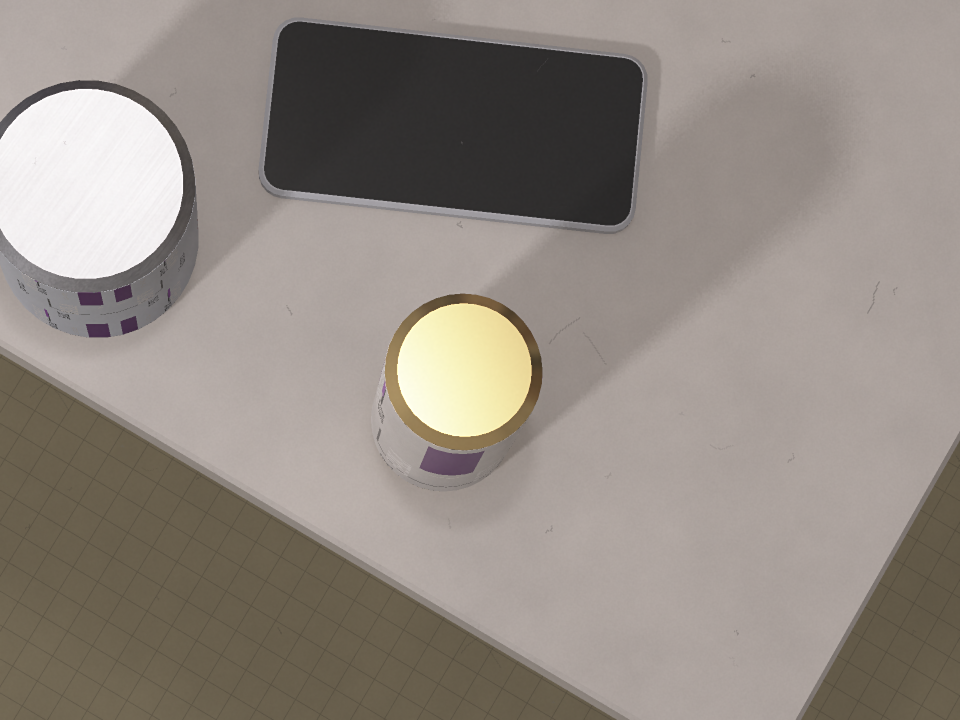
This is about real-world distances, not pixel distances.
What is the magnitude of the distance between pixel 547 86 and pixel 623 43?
0.036m

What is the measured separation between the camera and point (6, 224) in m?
1.232

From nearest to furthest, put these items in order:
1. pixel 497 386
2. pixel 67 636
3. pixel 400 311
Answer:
pixel 497 386
pixel 400 311
pixel 67 636

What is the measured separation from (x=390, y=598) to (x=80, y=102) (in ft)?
2.532

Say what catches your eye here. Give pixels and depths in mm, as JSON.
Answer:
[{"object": "can", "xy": [455, 391], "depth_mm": 1209}]

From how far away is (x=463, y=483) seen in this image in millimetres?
1316

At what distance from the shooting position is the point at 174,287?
130.8cm

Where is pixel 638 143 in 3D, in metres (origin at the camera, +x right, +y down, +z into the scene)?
(0.059, -0.081, 1.355)

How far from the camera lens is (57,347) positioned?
52.65 inches

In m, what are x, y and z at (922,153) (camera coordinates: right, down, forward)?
(0.167, -0.078, 1.370)

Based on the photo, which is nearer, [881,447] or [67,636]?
[881,447]

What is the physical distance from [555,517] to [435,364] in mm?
148

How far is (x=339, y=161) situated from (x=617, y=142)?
0.104 metres

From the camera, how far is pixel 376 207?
134.9cm

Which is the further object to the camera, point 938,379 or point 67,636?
point 67,636

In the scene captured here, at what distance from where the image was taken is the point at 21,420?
6.482 feet

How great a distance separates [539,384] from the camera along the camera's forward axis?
3.985ft

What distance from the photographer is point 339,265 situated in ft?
4.425
